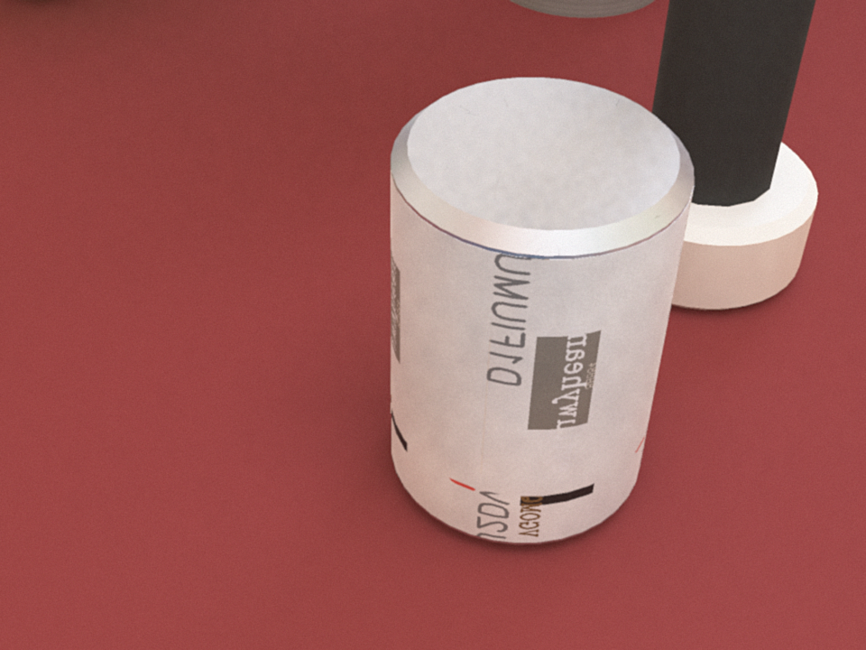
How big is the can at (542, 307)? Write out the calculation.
Actual span: about 12.6 cm
Endpoints: (542, 78), (542, 543)
Apparent span = 543 - 78 = 465 px
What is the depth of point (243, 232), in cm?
45.6
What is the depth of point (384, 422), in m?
0.386
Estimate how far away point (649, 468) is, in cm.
37.4
